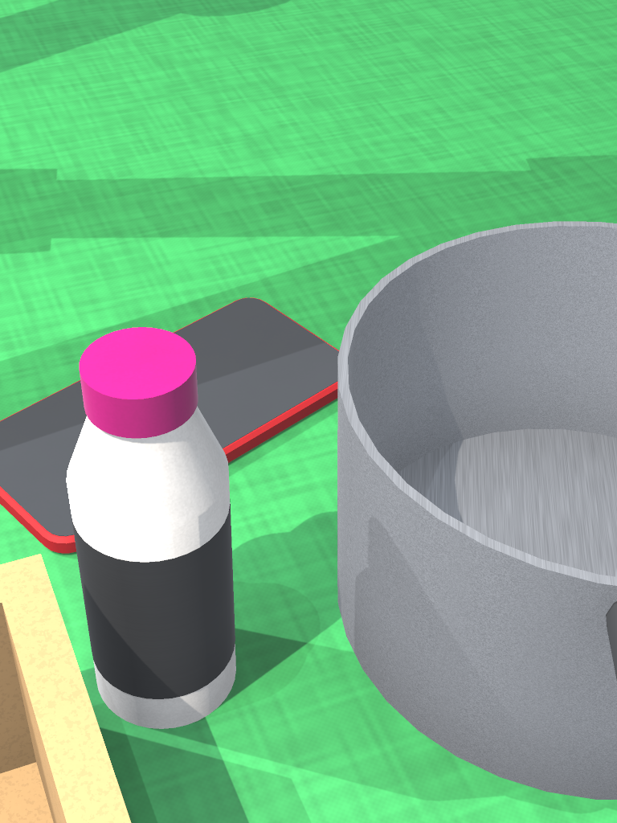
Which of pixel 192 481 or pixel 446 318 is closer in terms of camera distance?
pixel 192 481

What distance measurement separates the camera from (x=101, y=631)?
1.224ft

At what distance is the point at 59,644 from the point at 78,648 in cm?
9.6

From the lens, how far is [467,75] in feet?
2.421

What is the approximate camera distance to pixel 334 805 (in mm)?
375

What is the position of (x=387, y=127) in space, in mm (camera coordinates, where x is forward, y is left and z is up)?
(690, -43, 154)

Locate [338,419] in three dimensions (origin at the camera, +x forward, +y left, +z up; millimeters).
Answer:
(380, -9, -2)

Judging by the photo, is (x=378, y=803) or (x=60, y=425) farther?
(x=60, y=425)

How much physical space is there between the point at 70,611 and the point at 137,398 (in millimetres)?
137

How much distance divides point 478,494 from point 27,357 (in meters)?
0.198

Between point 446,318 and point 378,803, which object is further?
point 446,318

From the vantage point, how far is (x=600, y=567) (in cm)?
44.2

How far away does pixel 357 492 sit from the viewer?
0.370 m

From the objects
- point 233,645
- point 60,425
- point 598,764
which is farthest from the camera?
point 60,425

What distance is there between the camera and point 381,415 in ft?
1.463

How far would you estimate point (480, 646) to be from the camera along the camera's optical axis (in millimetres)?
350

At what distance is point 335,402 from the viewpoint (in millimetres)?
514

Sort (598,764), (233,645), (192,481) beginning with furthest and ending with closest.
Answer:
(233,645) > (598,764) > (192,481)

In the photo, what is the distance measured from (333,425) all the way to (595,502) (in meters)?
0.106

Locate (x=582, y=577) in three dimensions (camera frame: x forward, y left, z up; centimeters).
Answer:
(31.7, -6.8, -4.1)

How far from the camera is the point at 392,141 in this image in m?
0.678

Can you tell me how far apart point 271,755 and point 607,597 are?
4.91 inches

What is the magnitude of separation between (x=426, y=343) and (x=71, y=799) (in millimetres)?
216
